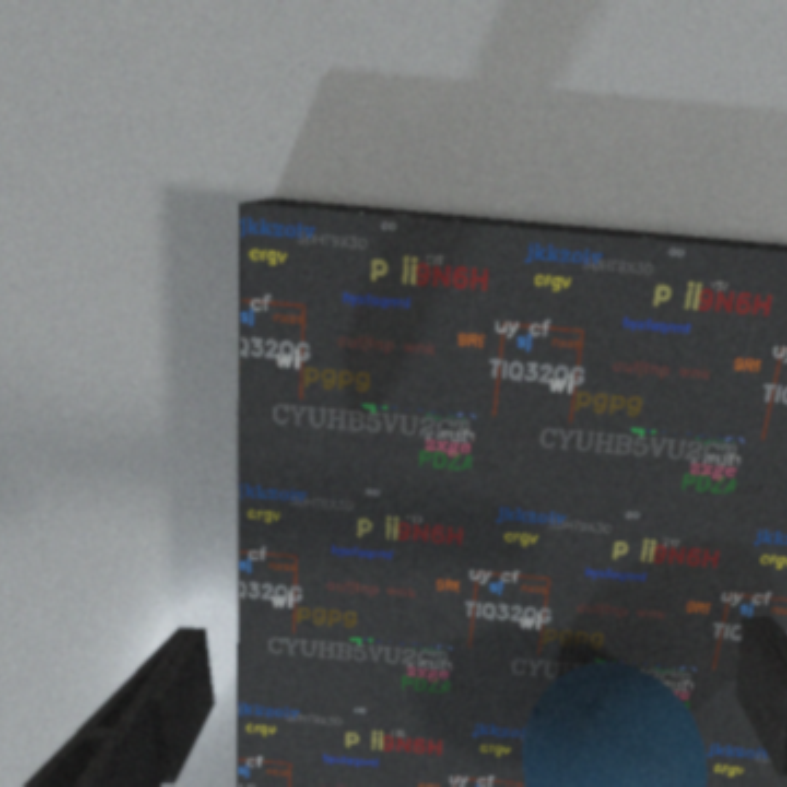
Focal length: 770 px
Operator: How big is the sideways gap from the hand to the ball, and which way?
A: right by 30 millimetres
B: left by 30 millimetres
Robot: A
Operator: What's the sideways correction so the jaws line up with the book?
Robot: right by 19 millimetres
Operator: I want to point straight at the ball. In my camera view, up or down?
A: down
B: up
Robot: A
Operator: Gripper pointing at pixel (549,538) with under 8 millimetres of offset from its axis?
A: No
B: Yes
Robot: A
Operator: Is the gap between the fingertips and pixel (263,582) smaller than 40 millimetres?
A: Yes
B: No
Robot: B
Operator: The book: how far in front of the fingers, along the direction the hand points?
A: 45 millimetres
B: 96 millimetres
C: 208 millimetres
D: 447 millimetres
Robot: A
Operator: Along the gripper's forward direction, how far do the fingertips have left to the ball?
A: 48 millimetres
B: 13 millimetres
C: 25 millimetres
Robot: B
Operator: How far ahead of the fingertips, in the direction they point, is pixel (549,538)?
A: 45 millimetres
B: 21 millimetres
Robot: A
